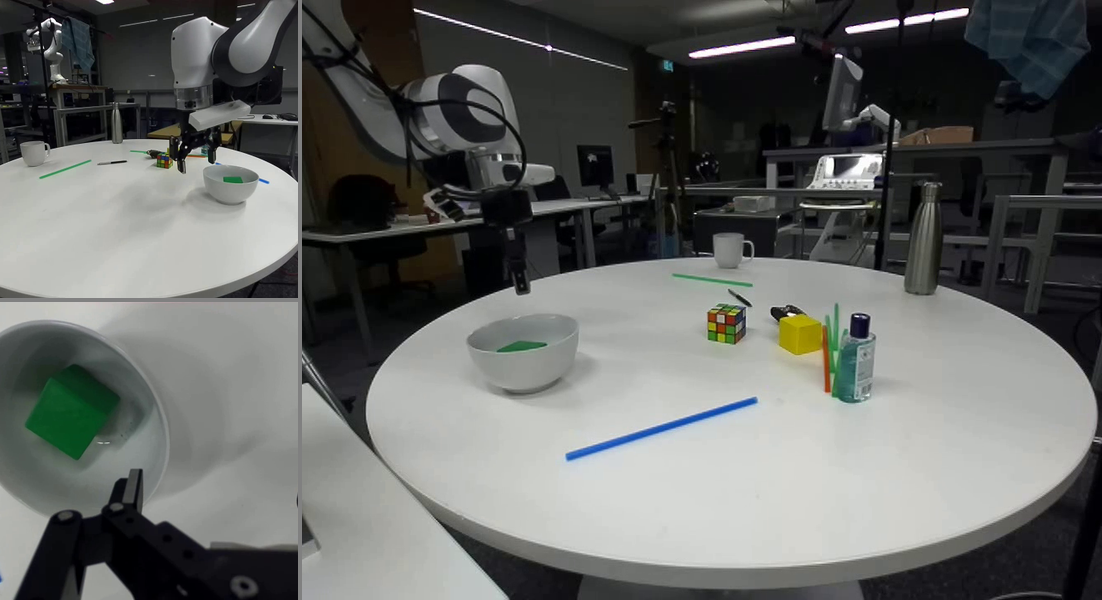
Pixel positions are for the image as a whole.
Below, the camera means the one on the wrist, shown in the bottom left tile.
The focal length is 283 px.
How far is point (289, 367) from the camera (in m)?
0.237
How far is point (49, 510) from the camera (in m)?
0.239
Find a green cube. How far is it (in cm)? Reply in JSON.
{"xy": [71, 411], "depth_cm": 22.4}
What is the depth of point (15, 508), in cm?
35.7
